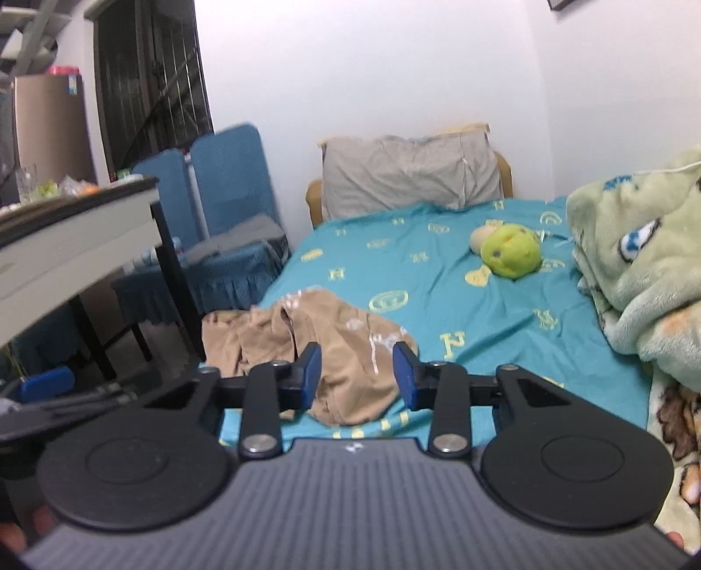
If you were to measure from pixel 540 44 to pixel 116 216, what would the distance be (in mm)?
1651

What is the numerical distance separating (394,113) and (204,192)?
0.95m

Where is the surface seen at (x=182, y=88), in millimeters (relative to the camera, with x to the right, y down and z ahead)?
(-937, -987, 1360)

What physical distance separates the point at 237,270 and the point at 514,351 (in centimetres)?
99.4

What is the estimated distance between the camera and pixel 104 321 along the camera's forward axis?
4.815 ft

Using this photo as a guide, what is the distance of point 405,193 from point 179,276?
0.81 m

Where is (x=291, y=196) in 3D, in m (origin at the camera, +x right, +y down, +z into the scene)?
(-0.302, -0.350, 1.448)

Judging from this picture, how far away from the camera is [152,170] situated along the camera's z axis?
1.40m

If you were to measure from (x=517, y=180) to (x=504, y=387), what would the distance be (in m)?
1.45

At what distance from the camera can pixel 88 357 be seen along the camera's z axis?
124.7 cm

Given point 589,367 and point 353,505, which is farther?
point 589,367

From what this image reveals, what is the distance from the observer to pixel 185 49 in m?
1.26

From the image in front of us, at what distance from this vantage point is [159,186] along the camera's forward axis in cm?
140.9

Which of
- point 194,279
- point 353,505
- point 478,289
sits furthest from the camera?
point 194,279

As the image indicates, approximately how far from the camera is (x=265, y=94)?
50.44 inches

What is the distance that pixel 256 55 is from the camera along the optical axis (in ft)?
3.96

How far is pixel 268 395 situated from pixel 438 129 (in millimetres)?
1387

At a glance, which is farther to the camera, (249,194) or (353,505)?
(249,194)

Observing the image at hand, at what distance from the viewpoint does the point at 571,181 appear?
110.4cm

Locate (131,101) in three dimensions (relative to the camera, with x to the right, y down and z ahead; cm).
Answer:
(-139.3, -105.2, 144.0)

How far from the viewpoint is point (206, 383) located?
0.08m

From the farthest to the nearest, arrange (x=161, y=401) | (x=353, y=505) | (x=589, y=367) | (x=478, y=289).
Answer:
(x=478, y=289) > (x=589, y=367) > (x=161, y=401) > (x=353, y=505)

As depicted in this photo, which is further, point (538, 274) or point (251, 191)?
point (251, 191)
